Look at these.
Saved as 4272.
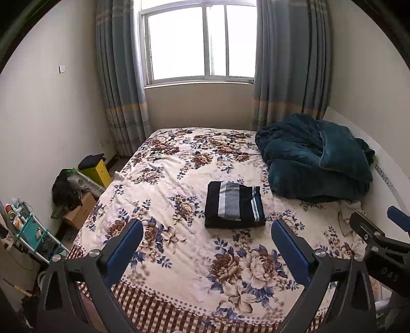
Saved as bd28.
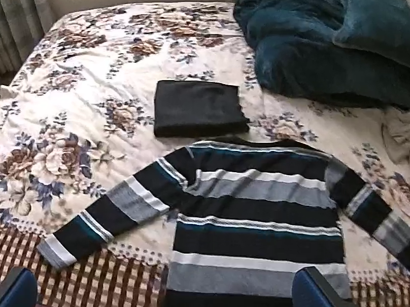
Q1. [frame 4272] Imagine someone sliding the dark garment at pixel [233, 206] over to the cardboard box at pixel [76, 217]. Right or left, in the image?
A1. left

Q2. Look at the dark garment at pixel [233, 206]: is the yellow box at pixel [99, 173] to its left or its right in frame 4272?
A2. left

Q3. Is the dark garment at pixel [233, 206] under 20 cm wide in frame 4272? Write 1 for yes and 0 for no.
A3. 0

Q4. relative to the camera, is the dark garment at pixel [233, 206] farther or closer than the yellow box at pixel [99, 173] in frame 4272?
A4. closer

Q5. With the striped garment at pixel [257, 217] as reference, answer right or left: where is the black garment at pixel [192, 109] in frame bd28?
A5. left

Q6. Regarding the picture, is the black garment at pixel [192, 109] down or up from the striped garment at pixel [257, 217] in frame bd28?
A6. up

